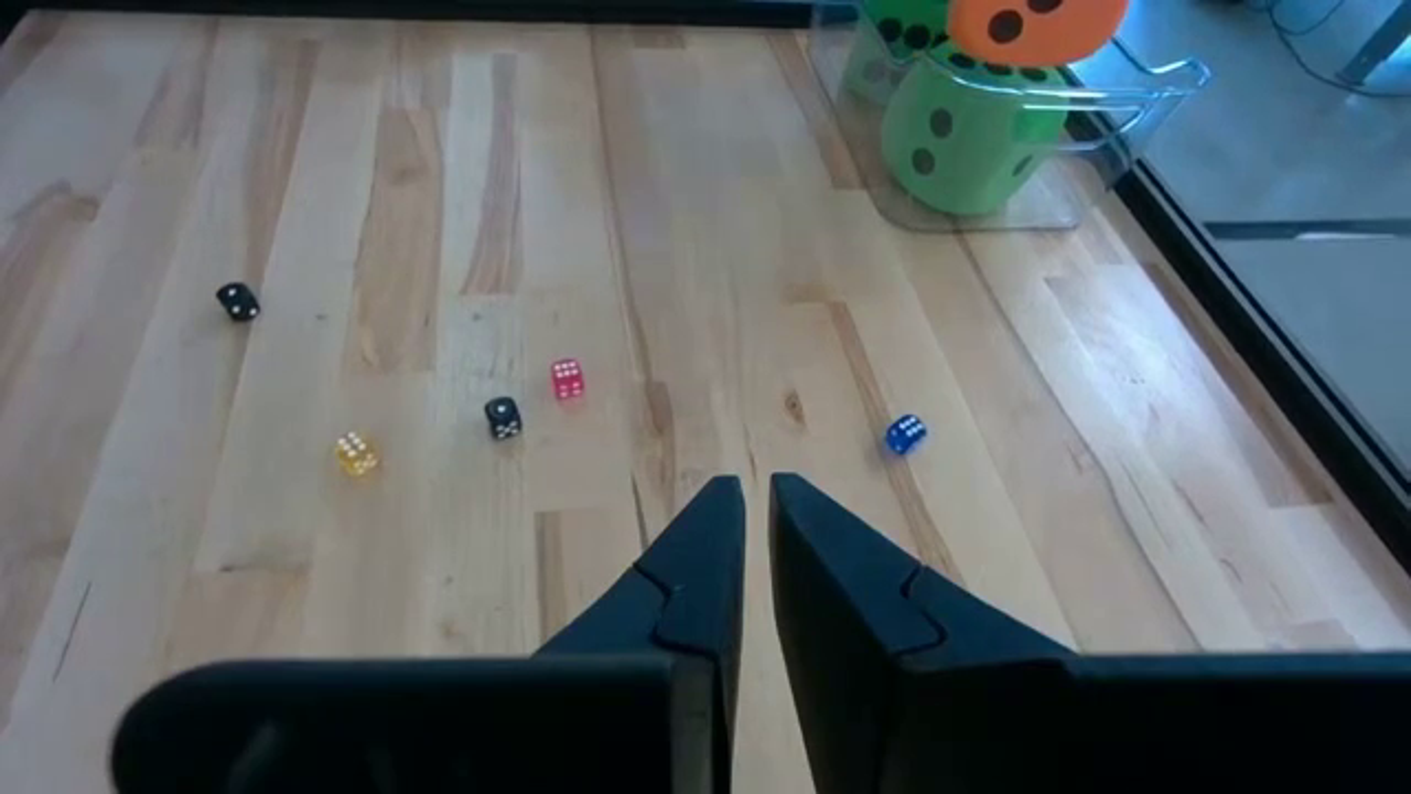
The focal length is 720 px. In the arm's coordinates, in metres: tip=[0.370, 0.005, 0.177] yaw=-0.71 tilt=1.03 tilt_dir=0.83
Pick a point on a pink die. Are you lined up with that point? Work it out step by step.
Pink die: pixel (565, 373)
Going straight down, the gripper lands at: (699, 771)
Gap right in the image ≈ -0.067 m
Gap up in the image ≈ 0.167 m
Image right, in the arm's axes = (cos(yaw), sin(yaw)) = (cos(-0.71), sin(-0.71)) = (0.758, -0.652)
Image up, in the arm's axes = (-sin(yaw), cos(yaw)) = (0.652, 0.758)
Move = gap right × image right + gap up × image up = -0.067 × (0.758, -0.652) + 0.167 × (0.652, 0.758) = (0.058, 0.170) m
Target = tip + move = (0.370, 0.005) + (0.058, 0.170) = (0.428, 0.175) m
Length of the move = √(0.058² + 0.170²) = 0.180 m
Lined up (within 0.02 m)? 0.180 ≥ 0.02, so no
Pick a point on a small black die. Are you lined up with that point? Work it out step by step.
Small black die: pixel (237, 298)
Going straight down, the gripper lands at: (699, 771)
Gap right in the image ≈ -0.226 m
Gap up in the image ≈ 0.192 m
Image right, in the arm's axes = (cos(yaw), sin(yaw)) = (cos(-0.71), sin(-0.71)) = (0.758, -0.652)
Image up, in the arm's axes = (-sin(yaw), cos(yaw)) = (0.652, 0.758)
Move = gap right × image right + gap up × image up = -0.226 × (0.758, -0.652) + 0.192 × (0.652, 0.758) = (-0.046, 0.293) m
Target = tip + move = (0.370, 0.005) + (-0.046, 0.293) = (0.324, 0.298) m
Length of the move = √((-0.046)² + 0.293²) = 0.297 m
Lined up (within 0.02 m)? 0.297 ≥ 0.02, so no
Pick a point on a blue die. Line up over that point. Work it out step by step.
Blue die: pixel (909, 431)
Going straight down, the gripper lands at: (699, 771)
Gap right in the image ≈ 0.097 m
Gap up in the image ≈ 0.145 m
Image right, in the arm's axes = (cos(yaw), sin(yaw)) = (cos(-0.71), sin(-0.71)) = (0.758, -0.652)
Image up, in the arm's axes = (-sin(yaw), cos(yaw)) = (0.652, 0.758)
Move = gap right × image right + gap up × image up = 0.097 × (0.758, -0.652) + 0.145 × (0.652, 0.758) = (0.168, 0.047) m
Target = tip + move = (0.370, 0.005) + (0.168, 0.047) = (0.538, 0.052) m
Length of the move = √(0.168² + 0.047²) = 0.174 m
Lined up to begin with (within 0.02 m)? 0.174 ≥ 0.02, so no
